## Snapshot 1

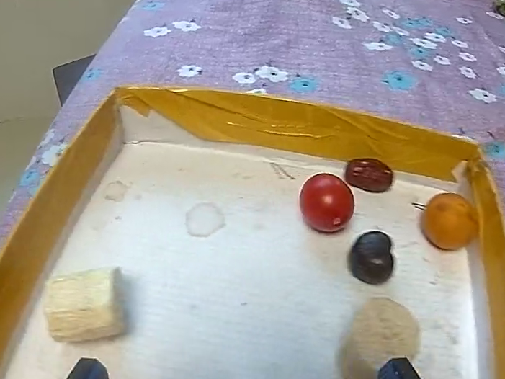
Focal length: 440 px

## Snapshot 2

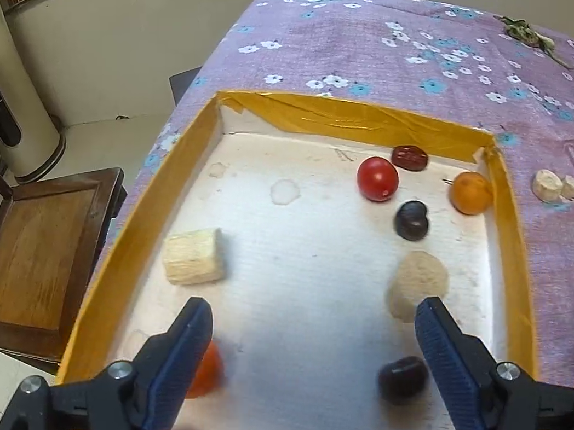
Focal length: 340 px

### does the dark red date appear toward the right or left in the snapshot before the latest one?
Right

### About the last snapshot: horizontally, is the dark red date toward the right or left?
Right

